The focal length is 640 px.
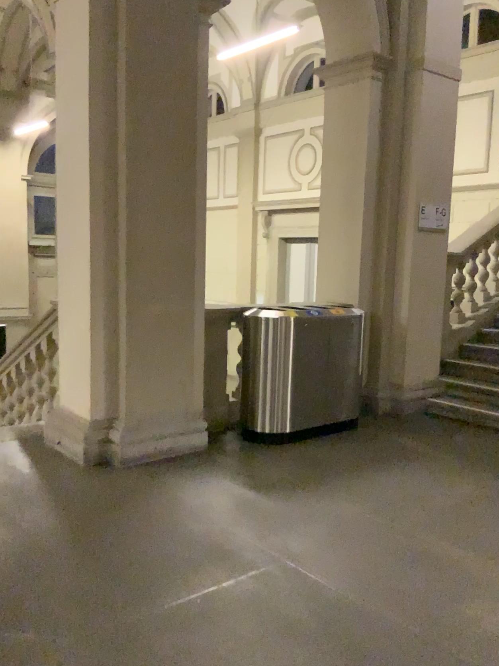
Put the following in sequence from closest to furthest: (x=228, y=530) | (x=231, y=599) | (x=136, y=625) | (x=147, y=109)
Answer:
(x=136, y=625) < (x=231, y=599) < (x=228, y=530) < (x=147, y=109)

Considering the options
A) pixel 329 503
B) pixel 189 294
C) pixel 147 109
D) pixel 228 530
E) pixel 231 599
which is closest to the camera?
pixel 231 599

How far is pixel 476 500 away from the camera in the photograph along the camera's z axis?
12.6 ft

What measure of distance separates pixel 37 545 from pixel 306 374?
97.1 inches

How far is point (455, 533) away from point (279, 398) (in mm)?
1731

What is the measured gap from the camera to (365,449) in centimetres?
483

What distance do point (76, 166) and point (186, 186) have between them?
741 mm

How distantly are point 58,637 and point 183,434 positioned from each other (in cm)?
227

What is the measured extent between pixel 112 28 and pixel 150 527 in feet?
10.1

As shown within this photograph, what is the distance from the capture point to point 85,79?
163 inches

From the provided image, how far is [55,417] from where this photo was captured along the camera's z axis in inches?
182

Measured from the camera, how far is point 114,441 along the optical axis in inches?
169

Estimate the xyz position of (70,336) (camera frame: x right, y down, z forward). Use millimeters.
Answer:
(-1229, 22, 4392)

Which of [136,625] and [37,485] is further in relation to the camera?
[37,485]

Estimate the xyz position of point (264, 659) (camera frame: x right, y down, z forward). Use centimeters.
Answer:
(5, 115, 225)

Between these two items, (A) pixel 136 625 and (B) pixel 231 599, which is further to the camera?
(B) pixel 231 599

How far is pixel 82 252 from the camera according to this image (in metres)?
4.22

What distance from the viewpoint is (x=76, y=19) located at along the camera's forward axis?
4159 millimetres

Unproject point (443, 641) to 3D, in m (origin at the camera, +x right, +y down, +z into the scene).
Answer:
(0.73, 1.16, 2.38)

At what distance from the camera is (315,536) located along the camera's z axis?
3278mm

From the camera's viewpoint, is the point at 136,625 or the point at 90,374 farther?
the point at 90,374

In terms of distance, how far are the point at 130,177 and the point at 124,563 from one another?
2407 millimetres

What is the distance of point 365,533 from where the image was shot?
3323mm
